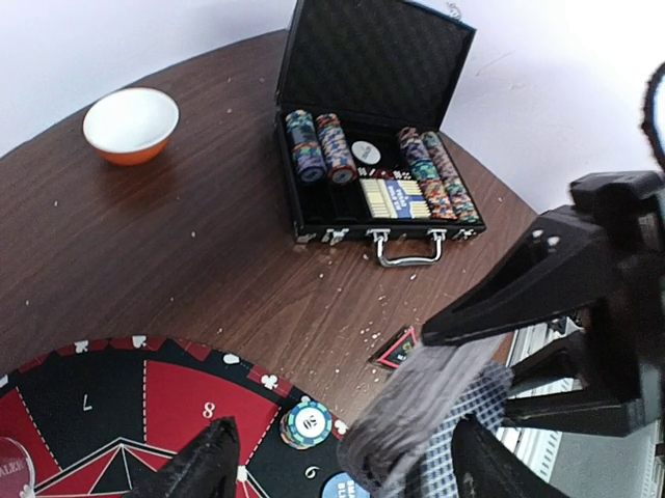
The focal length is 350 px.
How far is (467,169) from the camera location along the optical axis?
63.1cm

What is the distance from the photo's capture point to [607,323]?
114 mm

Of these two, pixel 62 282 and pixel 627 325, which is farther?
pixel 62 282

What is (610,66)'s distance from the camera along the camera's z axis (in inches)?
16.96

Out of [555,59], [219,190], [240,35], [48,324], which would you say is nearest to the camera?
[48,324]

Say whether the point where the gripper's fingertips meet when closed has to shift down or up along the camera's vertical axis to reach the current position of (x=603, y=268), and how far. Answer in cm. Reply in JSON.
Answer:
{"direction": "up", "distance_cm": 4.9}

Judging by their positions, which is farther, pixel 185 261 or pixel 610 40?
pixel 610 40

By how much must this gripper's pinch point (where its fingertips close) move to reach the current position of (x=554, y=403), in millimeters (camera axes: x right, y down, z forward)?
(80, 3, 16)

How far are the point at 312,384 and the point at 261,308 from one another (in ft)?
0.303

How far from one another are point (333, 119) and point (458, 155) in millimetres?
296

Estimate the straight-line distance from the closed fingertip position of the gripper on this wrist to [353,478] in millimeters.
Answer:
22

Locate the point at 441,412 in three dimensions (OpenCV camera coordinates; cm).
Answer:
(2.6, 4.1, 8.4)

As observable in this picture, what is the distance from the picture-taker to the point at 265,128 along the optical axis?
18.92 inches

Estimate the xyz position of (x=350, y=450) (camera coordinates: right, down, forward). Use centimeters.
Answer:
(0.2, 5.8, 9.5)

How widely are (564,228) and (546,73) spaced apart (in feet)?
1.991

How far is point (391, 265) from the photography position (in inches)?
17.08

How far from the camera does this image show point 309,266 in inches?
15.60

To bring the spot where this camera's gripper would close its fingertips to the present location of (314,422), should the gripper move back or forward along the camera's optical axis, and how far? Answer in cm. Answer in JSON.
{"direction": "forward", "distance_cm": 19.2}

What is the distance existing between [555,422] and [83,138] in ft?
1.784

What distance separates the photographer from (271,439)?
0.286 metres

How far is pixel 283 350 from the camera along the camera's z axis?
0.337 meters

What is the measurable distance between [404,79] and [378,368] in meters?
0.432

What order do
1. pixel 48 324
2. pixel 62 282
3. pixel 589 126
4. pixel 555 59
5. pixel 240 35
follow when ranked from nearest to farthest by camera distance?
pixel 48 324 → pixel 62 282 → pixel 555 59 → pixel 589 126 → pixel 240 35

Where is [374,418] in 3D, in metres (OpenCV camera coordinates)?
(0.009, 0.045, 0.092)

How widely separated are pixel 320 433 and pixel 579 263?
263 mm

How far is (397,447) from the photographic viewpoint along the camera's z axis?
0.267 feet

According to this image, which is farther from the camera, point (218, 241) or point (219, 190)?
point (219, 190)
